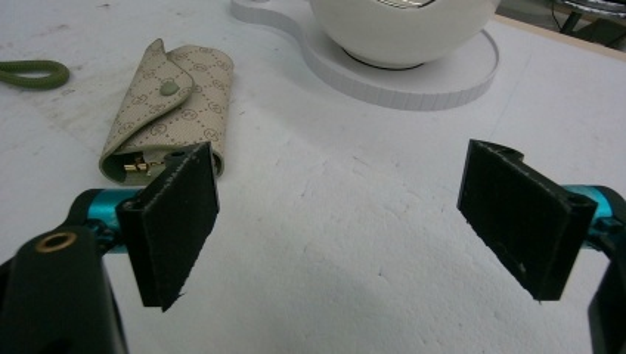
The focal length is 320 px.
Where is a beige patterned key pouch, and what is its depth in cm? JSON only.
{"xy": [173, 114], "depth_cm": 17.6}
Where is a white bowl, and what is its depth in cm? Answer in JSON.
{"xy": [396, 33], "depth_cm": 19.6}
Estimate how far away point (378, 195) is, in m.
0.183
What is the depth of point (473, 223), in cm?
10.4
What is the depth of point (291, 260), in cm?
15.5
